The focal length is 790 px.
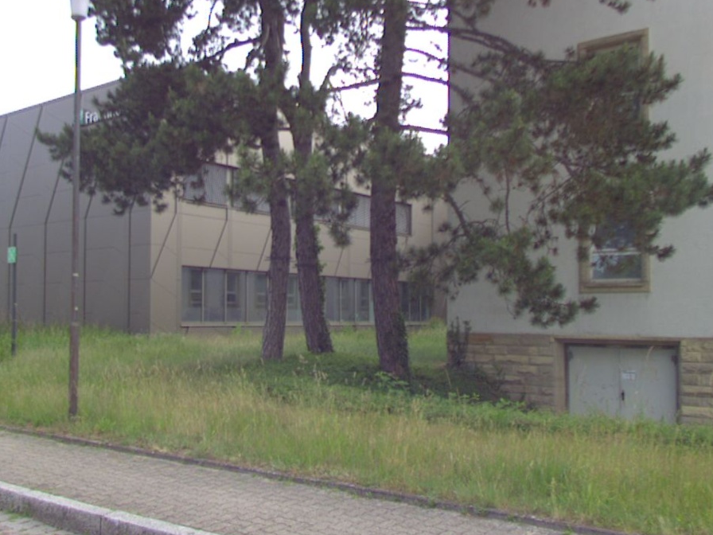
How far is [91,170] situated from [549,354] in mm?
11221

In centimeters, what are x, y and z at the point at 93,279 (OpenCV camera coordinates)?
(-1009, 42, 2960)

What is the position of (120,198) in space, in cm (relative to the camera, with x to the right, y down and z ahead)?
(-467, -133, 1534)

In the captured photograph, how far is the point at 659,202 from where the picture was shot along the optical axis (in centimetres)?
1299

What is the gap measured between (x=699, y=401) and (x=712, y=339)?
1293mm

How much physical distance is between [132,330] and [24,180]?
9.76 m

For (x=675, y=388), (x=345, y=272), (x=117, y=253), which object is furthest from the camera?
(x=345, y=272)

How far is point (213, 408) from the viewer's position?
9.36m

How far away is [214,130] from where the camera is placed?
509 inches

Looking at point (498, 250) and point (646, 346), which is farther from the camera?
point (646, 346)

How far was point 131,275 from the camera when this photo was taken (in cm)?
2837

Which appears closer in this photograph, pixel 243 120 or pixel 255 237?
pixel 243 120

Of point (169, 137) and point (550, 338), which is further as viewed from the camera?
point (550, 338)

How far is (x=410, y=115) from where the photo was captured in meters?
14.4

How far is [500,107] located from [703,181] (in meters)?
3.44

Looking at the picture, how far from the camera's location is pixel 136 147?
1545 cm

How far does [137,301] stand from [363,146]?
59.2 feet

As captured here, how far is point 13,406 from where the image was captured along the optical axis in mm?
10225

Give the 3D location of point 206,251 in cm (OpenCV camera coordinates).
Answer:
(-577, -59, 3008)

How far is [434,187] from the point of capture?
37.3 ft

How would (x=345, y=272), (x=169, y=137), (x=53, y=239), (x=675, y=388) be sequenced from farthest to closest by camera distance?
(x=345, y=272)
(x=53, y=239)
(x=675, y=388)
(x=169, y=137)

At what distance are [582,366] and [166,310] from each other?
15185mm

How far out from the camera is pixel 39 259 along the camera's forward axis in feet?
104
